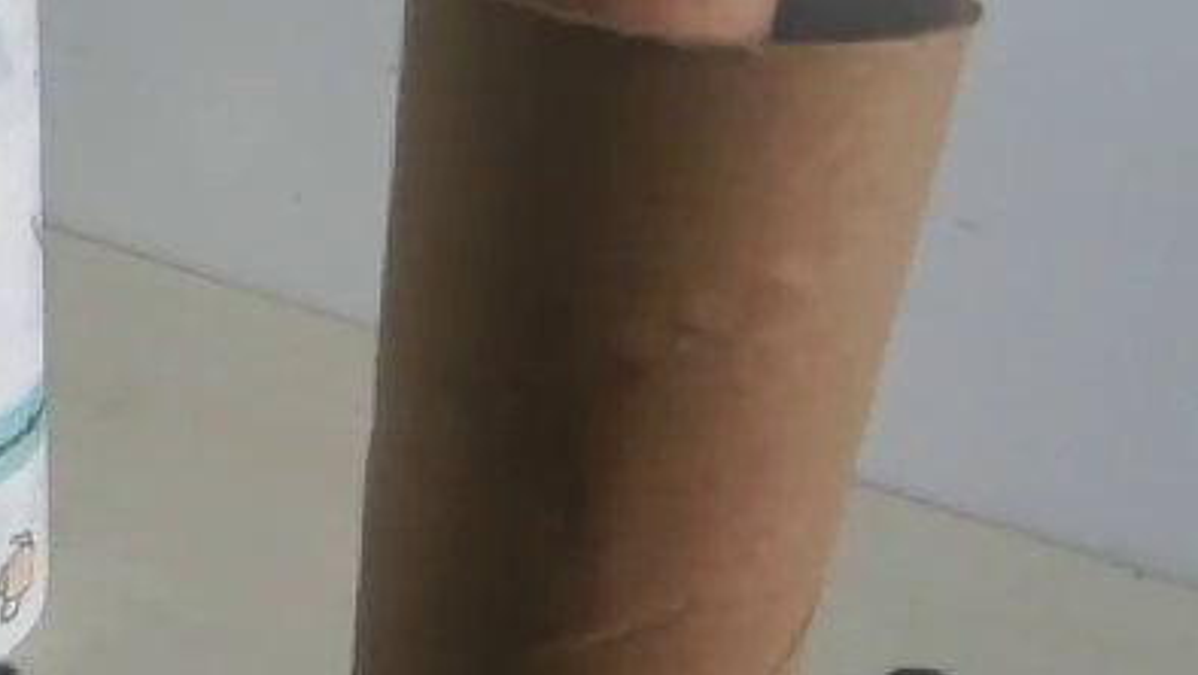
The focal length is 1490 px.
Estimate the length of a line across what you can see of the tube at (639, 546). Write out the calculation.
Physical size ≈ 4.7 cm
Endpoints: (363, 523), (829, 563)
Size in the image = √((829 - 363)² + (563 - 523)²) = 468 px
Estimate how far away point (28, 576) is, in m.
0.416
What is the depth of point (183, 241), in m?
0.617
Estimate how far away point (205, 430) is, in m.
0.525
